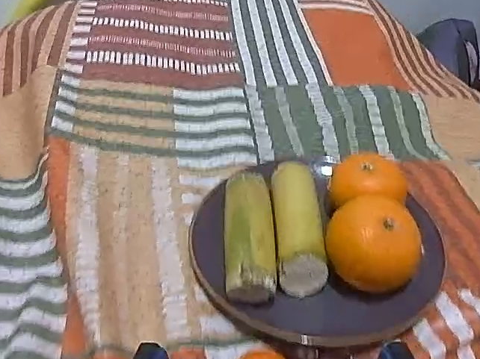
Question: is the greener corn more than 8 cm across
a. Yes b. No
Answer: b

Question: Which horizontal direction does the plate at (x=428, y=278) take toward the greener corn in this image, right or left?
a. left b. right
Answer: a

